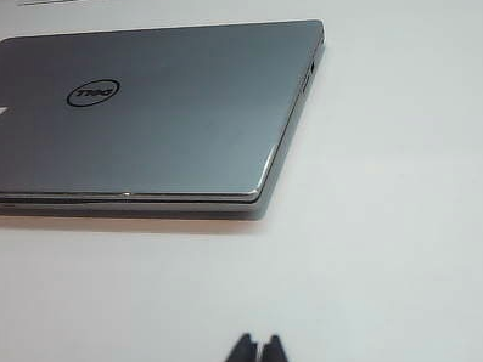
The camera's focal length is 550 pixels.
Q1. left or right of the jaws: the laptop
A1. left

Q2. Which direction, left or right, aligns the end effector with the round logo?
A2. left

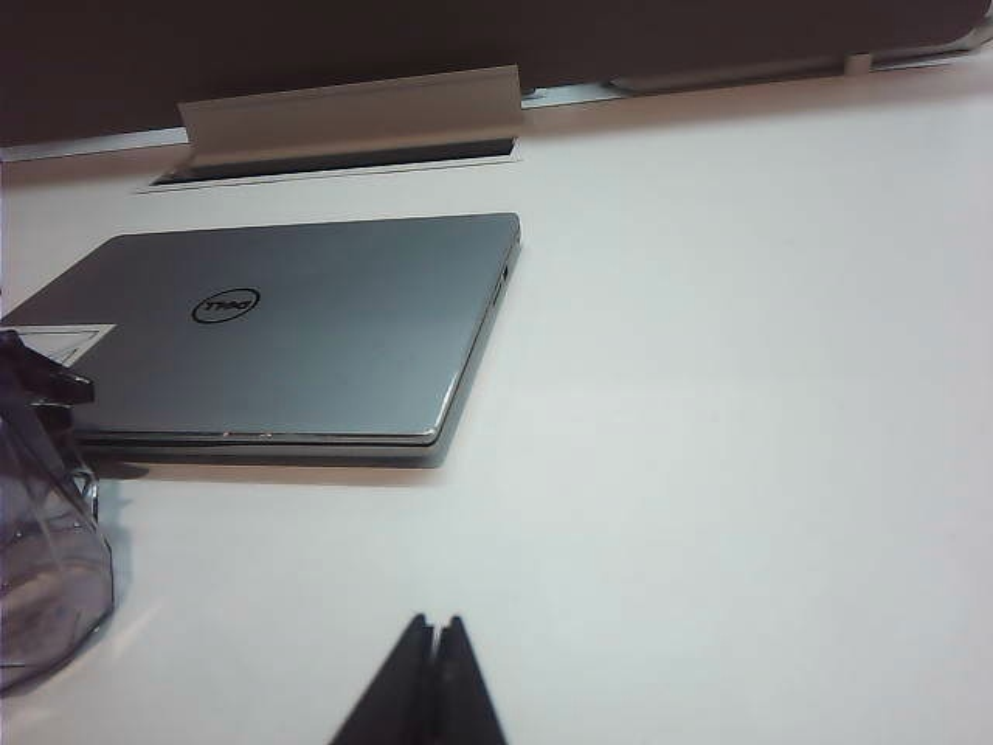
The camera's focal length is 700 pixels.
Q3. left or right of the jaws: the round logo
A3. left

Q4. Which direction, left or right, aligns the end effector with the laptop?
A4. left

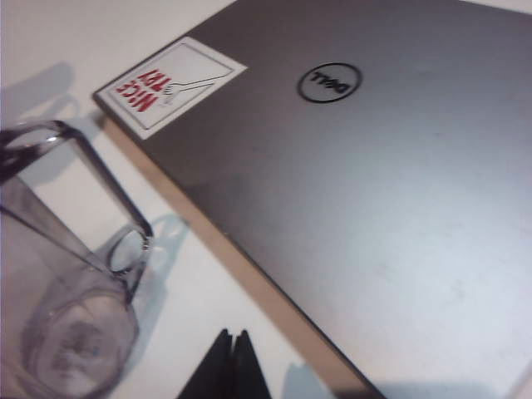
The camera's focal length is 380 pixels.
Q5. left or right of the jaws: the laptop
A5. right

Q6. Which direction, left or right, aligns the end effector with the round logo?
A6. right

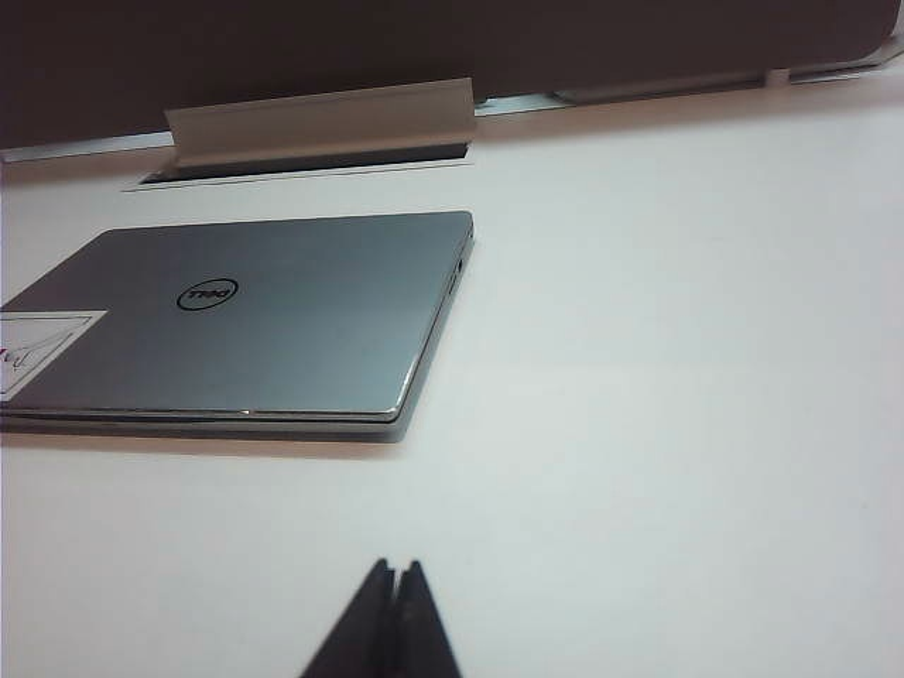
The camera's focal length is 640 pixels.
Q7. left or right of the jaws: the white sticker
A7. left

Q8. Which direction, left or right, aligns the end effector with the laptop?
A8. left

